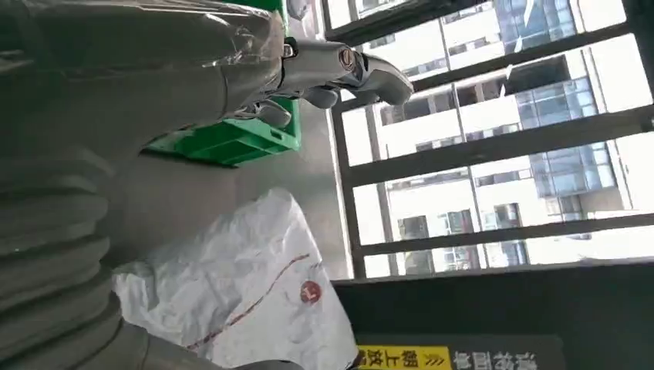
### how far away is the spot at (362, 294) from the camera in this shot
That's 31.2 centimetres.

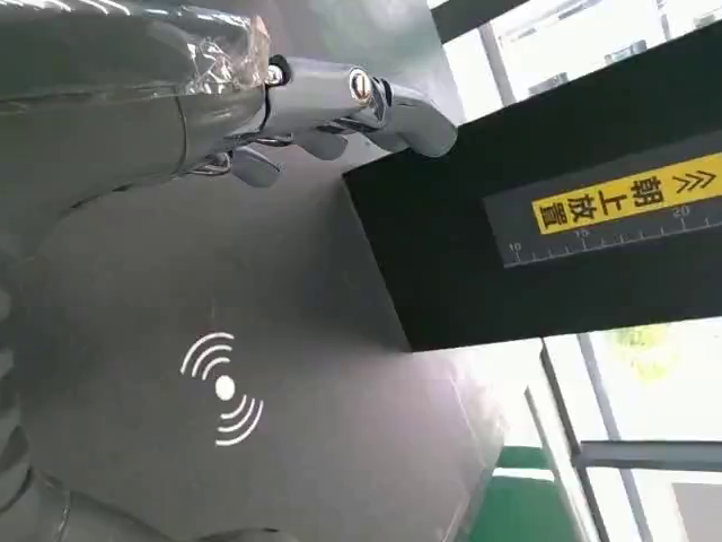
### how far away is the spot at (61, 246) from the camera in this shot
That's 17.7 centimetres.

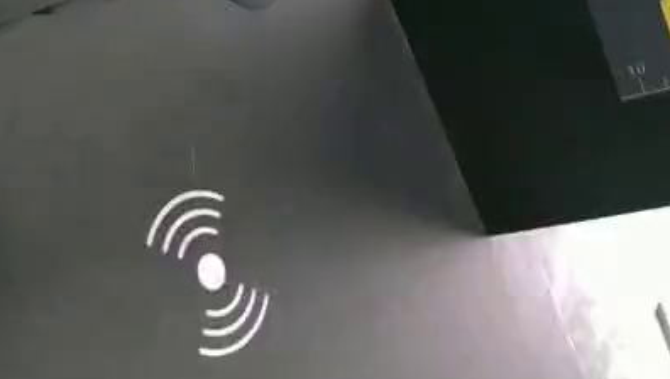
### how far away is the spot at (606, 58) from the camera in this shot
That's 29.6 centimetres.

